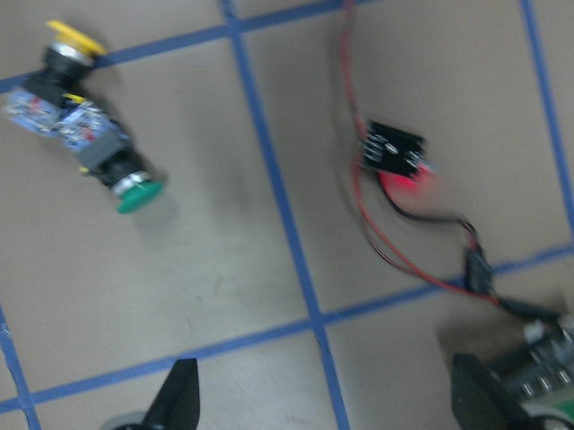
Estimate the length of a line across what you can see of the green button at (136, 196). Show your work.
Physical size ~ 3.5 cm
Endpoints: (117, 209), (159, 183)
Size in the image = sqrt((159 - 117)**2 + (209 - 183)**2) = 49 px
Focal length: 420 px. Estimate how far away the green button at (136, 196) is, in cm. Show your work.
Depth = focal length * physical size / size in the image = 420 * 3.5 / 49 = 30.0 cm
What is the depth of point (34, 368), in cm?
33.3
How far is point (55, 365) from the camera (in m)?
0.334
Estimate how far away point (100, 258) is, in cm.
33.2
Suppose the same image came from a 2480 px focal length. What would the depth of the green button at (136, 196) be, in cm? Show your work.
Depth = focal length * physical size / size in the image = 2480 * 3.5 / 49 = 177.1 cm
